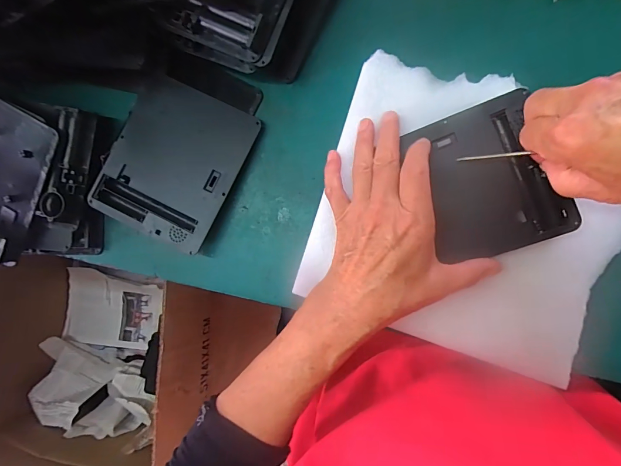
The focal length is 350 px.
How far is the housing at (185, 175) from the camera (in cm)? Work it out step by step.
Edge pixels: (205, 93), (138, 230)
Real size ≈ 13.6 cm
Size in the image = √((205 - 138)² + (230 - 93)²) = 153 px
Depth = focal length · real size / size in the image = 350 · 13.6 / 153 = 31.1 cm
